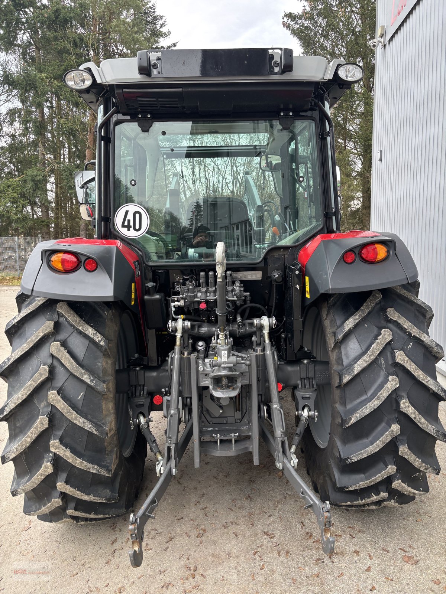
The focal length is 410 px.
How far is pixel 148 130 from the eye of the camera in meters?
2.59

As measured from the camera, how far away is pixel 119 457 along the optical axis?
2291mm

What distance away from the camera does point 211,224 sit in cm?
264

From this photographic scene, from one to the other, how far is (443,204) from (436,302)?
3.74 ft

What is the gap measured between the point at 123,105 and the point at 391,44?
5.62 metres

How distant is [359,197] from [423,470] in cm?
1503

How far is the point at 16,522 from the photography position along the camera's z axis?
253 cm

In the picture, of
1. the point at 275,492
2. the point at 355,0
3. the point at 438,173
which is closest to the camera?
the point at 275,492

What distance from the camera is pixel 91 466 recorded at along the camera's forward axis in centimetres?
198

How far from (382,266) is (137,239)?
4.84ft

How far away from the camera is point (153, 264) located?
261 centimetres

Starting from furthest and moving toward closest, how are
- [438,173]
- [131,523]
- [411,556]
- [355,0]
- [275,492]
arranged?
[355,0] > [438,173] > [275,492] > [411,556] > [131,523]

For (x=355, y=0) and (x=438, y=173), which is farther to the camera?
(x=355, y=0)

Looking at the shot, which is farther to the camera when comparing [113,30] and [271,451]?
[113,30]

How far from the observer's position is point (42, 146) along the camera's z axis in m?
19.2

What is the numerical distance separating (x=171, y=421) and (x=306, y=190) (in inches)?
65.5

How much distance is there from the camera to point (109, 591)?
1979 mm

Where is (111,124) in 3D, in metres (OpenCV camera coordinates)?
(-0.71, -1.10, 2.62)

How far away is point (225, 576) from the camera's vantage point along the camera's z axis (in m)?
2.04

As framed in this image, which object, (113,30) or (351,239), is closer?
(351,239)

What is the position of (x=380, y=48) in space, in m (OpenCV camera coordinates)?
(2.56, -4.03, 6.70)

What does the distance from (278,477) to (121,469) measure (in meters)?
1.17

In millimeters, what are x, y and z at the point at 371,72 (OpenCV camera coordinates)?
(5565, -8428, 15539)
